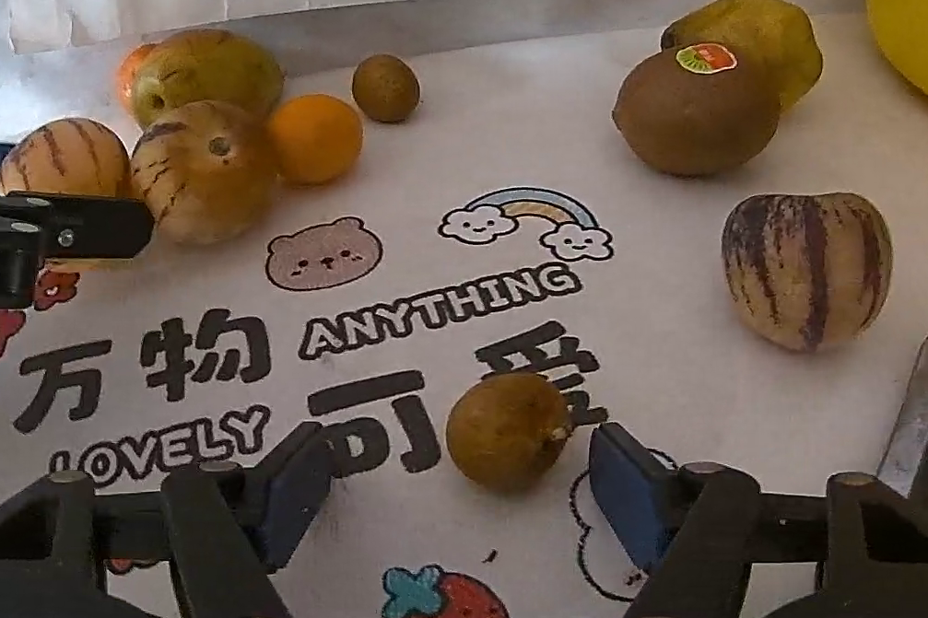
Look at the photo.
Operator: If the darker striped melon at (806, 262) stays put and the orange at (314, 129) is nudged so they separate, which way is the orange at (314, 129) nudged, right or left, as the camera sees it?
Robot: left
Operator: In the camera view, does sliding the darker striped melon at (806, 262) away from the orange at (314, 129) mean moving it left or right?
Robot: right
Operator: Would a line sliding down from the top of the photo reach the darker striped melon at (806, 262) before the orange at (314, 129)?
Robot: no
